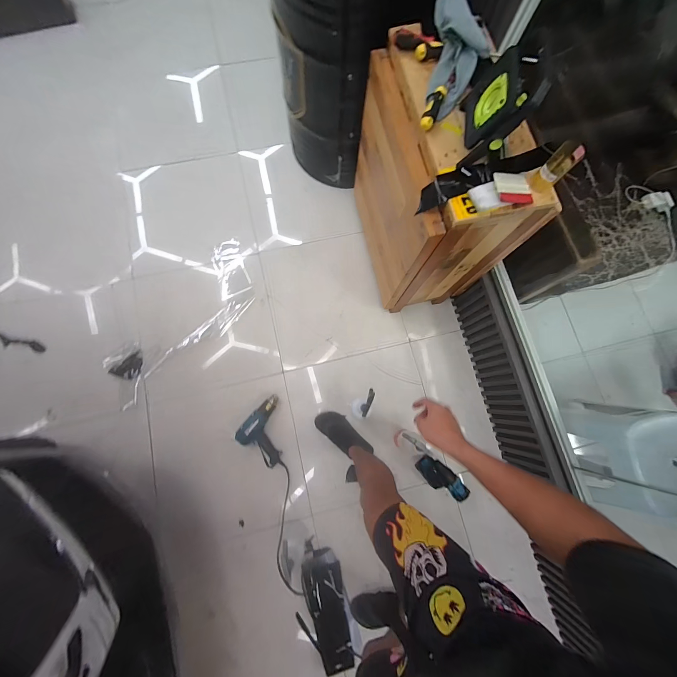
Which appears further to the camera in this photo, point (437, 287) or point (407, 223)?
point (437, 287)

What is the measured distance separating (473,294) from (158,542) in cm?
164.3

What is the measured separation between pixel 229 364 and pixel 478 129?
1.23 metres

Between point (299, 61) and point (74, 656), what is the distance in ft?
5.59

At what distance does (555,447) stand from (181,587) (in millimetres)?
1489

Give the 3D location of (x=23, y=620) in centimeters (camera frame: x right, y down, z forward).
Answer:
(-73.4, 65.6, 67.7)

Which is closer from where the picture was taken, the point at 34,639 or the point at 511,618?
the point at 511,618

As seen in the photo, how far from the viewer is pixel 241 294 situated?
141.6 centimetres

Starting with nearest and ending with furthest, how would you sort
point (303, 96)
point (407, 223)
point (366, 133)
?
1. point (407, 223)
2. point (366, 133)
3. point (303, 96)

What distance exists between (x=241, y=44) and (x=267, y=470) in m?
2.33

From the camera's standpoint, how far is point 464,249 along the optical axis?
85.4 cm

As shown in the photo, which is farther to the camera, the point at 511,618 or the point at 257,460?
the point at 257,460

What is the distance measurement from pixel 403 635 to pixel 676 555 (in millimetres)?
1477

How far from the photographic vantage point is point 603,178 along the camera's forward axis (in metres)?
1.23

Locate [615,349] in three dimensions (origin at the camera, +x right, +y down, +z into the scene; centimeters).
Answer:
(132.9, 5.3, 139.4)

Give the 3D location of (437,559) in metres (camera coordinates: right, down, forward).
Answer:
(0.176, 0.395, 0.518)

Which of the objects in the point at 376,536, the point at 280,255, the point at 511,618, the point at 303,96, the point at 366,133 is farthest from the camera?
the point at 280,255

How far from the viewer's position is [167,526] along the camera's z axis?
118.0 cm

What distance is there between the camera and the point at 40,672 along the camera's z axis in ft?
1.45

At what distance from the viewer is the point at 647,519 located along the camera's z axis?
127.1 centimetres

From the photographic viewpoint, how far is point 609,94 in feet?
2.66

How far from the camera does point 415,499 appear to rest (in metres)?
1.23

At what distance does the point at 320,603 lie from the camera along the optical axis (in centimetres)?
112.9
